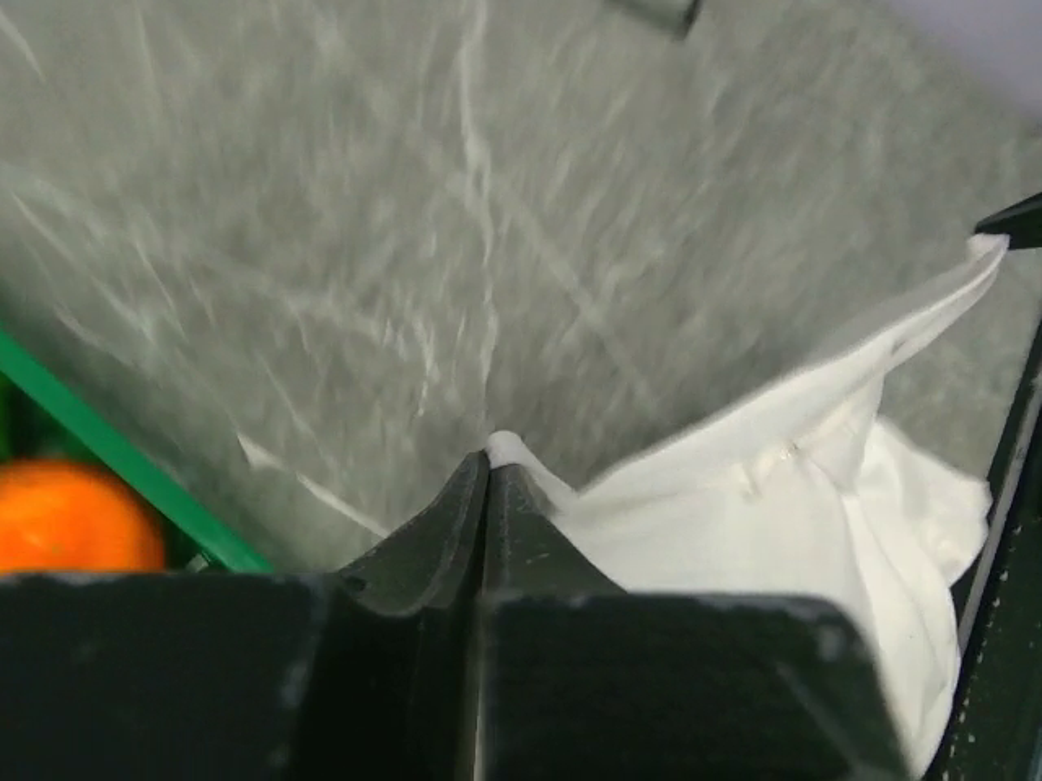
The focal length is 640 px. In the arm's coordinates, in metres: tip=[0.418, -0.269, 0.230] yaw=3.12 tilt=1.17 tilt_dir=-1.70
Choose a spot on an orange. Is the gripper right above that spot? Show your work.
Orange: at (57, 513)
Where the gripper would land: (413, 529)
Gap right in the picture ≈ -0.149 m
Gap up in the picture ≈ -0.003 m
Picture right, in the arm's axes = (cos(yaw), sin(yaw)) = (cos(3.12), sin(3.12)) = (-1.000, 0.022)
Picture up, in the arm's axes = (-sin(yaw), cos(yaw)) = (-0.022, -1.000)
Move = gap right × picture right + gap up × picture up = -0.149 × (-1.000, 0.022) + (-0.003) × (-0.022, -1.000) = (0.149, 0.000) m
Goal = tip + move = (0.418, -0.269) + (0.149, 0.000) = (0.567, -0.269) m
Distance to move = √(0.149² + 0.000²) = 0.149 m
Lined up (within 0.02 m)? 0.149 ≥ 0.02, so no
